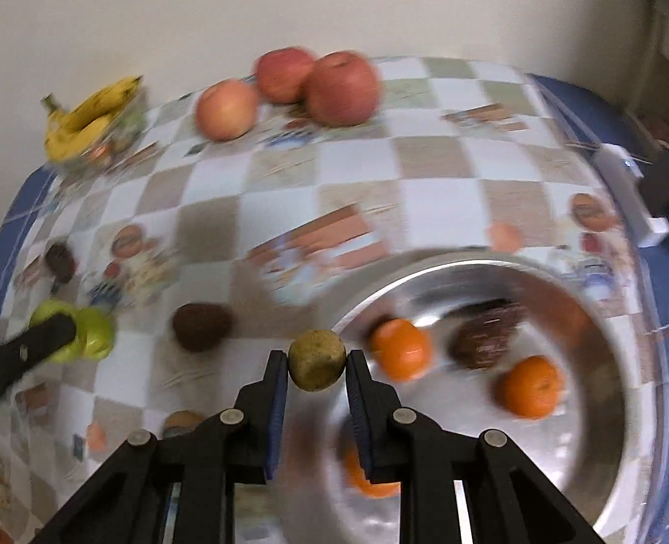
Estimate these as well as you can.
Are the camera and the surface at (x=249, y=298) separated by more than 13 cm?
Yes
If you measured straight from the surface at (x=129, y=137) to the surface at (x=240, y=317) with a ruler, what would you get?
I'd say 35.1 cm.
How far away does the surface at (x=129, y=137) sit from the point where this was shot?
Somewhere near 33.9 cm.
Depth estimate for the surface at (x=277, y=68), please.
27.8 cm from the camera.
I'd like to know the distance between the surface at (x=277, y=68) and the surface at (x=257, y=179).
That's roughly 14.5 cm.
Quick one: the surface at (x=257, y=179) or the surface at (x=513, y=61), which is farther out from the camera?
the surface at (x=513, y=61)
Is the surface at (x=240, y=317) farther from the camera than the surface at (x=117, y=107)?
No
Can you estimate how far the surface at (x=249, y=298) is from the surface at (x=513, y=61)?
Best guess: 48.9 cm.
